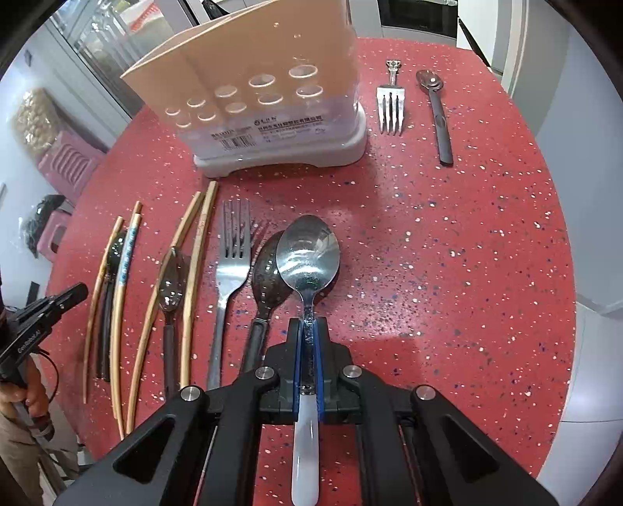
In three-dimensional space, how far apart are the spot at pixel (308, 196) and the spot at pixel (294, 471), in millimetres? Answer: ~177 millimetres
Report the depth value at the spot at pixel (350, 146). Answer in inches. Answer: ~6.1 inches
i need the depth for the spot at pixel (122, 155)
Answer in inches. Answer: ~12.1 inches
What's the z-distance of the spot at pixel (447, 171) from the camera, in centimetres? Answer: ~14.9 centimetres
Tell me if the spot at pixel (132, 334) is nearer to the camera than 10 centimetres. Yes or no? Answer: no
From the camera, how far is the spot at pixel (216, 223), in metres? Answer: ~0.182 metres
